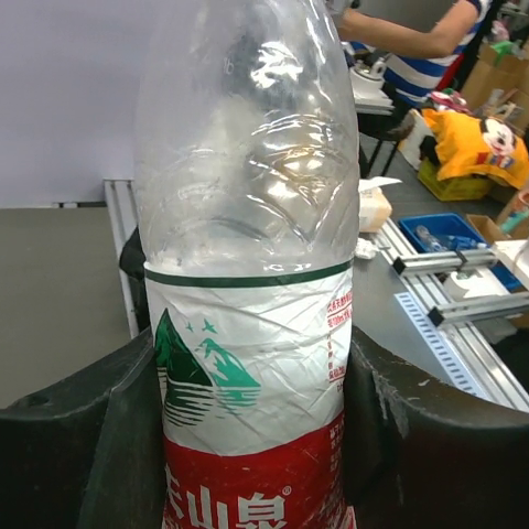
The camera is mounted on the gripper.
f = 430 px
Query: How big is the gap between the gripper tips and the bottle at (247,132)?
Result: 2.9 inches
